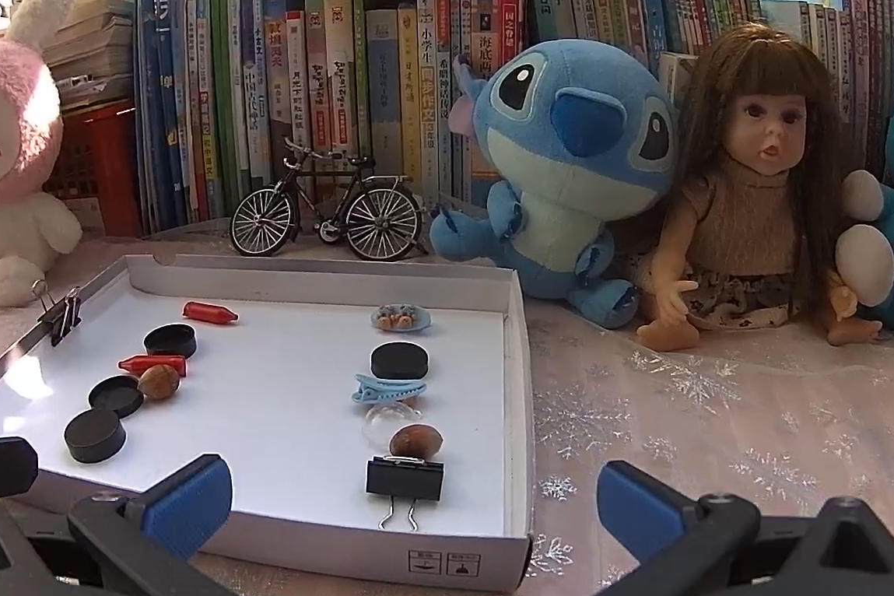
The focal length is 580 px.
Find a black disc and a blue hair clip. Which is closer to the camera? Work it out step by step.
Black disc: at (397, 361), depth ≈ 33.5 cm
Blue hair clip: at (372, 389), depth ≈ 30.4 cm
Compare the depths: 30.4 < 33.5
Answer: blue hair clip
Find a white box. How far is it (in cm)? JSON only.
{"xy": [264, 396], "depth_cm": 31.5}
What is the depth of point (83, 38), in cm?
41.8
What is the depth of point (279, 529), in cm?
20.2
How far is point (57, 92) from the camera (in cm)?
42.8
